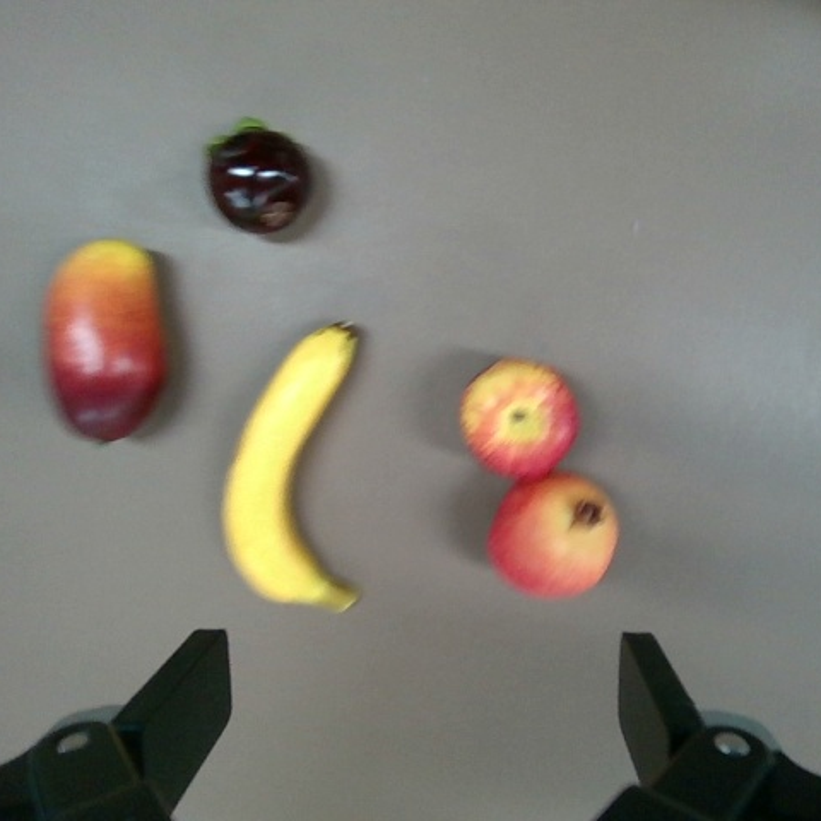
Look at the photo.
**Question:** Need depth of the red-yellow mango from the camera. I need it in centimeters. Just the number.
**Answer:** 37.8

**Question:** how far the yellow banana from gripper fingers
I need it in centimeters. Just the number.
**Answer:** 27.1

**Question:** How far to the left or right of where the gripper is pointing is the apple, in centimeters? Just the number. Positive means left.
**Answer:** -4.1

**Question:** What translation, sideways and vertical only, points the jaws at the dark purple fruit, in centimeters? Just the number. Count left and up as positive.
**Answer:** (10.6, 17.7)

**Question:** Quick one: fingertip distance to the dark nub, in centimeters? Just the number.
**Answer:** 23.5

